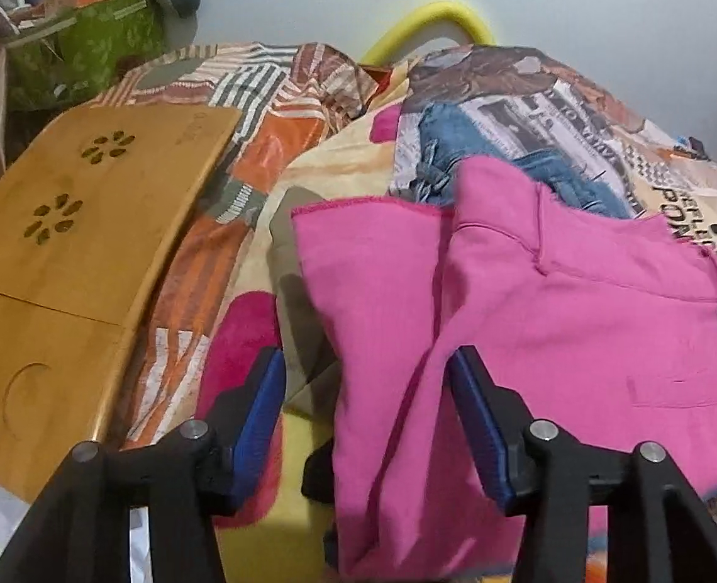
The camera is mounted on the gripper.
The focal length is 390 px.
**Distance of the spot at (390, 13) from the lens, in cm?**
102.2 centimeters

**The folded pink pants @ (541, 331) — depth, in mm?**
135 millimeters

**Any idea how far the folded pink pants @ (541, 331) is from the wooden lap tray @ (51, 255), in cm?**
39.8 centimeters

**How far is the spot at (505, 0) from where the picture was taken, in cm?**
92.7 centimeters

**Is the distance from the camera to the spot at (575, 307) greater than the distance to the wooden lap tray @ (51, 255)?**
no

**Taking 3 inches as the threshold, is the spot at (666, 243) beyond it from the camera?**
yes

